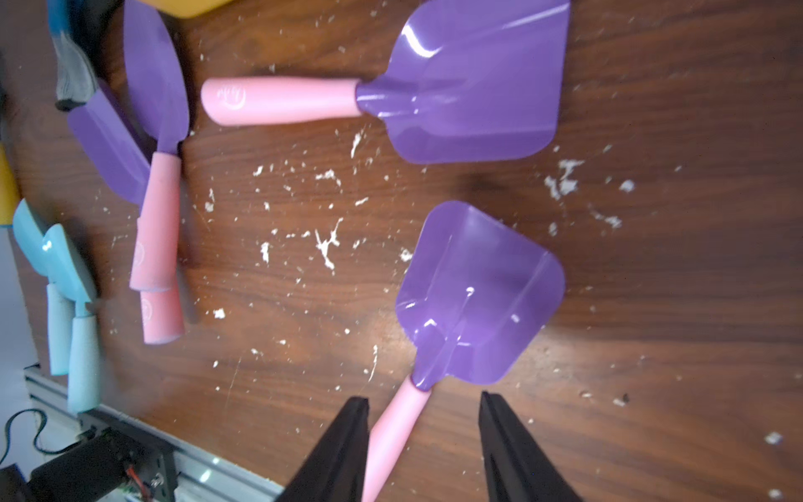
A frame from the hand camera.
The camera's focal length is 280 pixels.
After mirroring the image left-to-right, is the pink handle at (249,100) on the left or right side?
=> right
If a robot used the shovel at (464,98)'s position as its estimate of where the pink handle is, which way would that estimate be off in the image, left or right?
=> right
